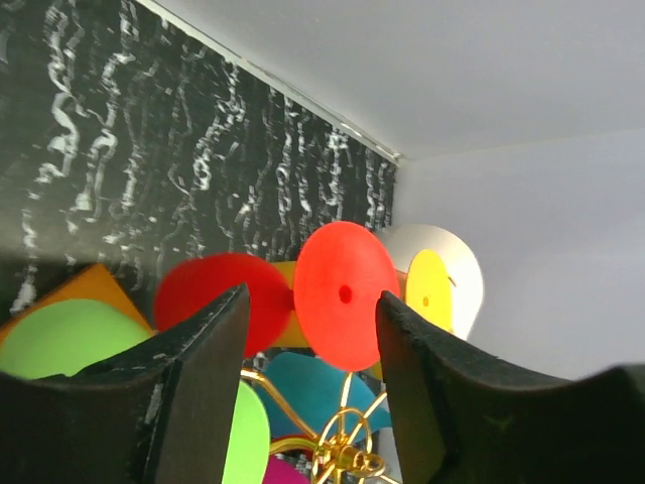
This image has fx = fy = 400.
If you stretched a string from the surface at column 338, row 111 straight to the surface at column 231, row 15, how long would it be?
293 mm.
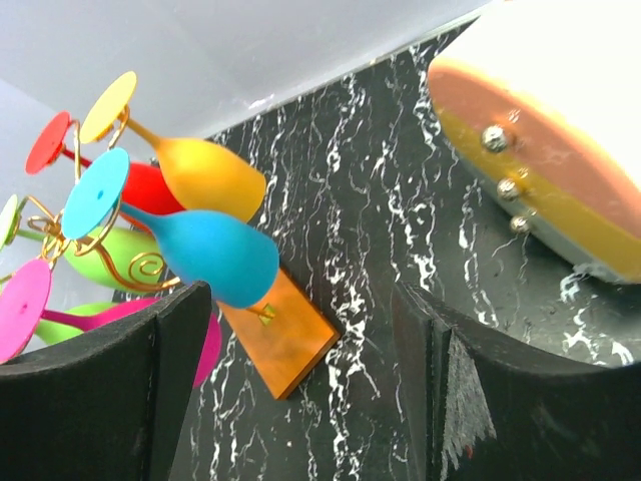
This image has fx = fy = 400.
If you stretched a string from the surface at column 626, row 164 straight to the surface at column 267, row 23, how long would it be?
619 mm.
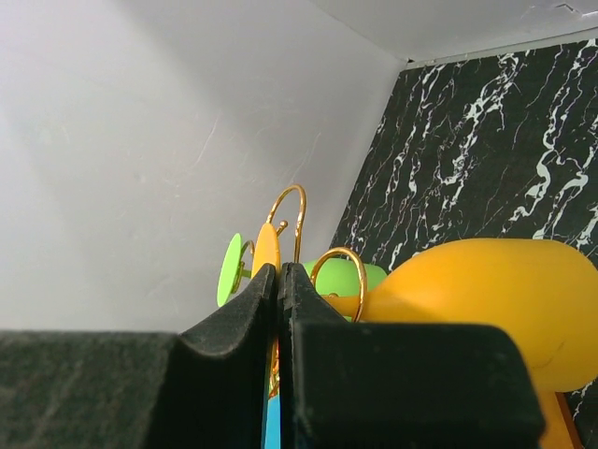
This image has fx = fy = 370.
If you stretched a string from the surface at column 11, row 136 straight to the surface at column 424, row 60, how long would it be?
742 mm.
